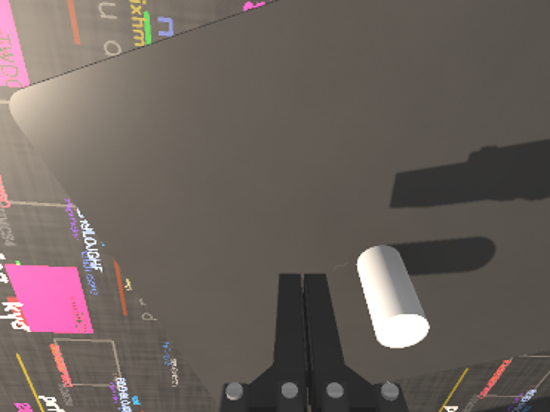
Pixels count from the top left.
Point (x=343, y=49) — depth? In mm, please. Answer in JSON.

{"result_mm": 170}

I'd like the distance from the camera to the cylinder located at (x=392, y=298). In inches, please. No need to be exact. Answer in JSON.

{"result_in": 8}

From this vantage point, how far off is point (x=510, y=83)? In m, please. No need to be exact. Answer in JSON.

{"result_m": 0.18}

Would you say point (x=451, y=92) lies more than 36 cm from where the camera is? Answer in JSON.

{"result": false}

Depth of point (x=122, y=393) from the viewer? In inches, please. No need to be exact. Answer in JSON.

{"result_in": 12}

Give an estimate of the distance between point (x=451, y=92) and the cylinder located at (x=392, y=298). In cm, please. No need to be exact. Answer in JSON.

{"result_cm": 9}

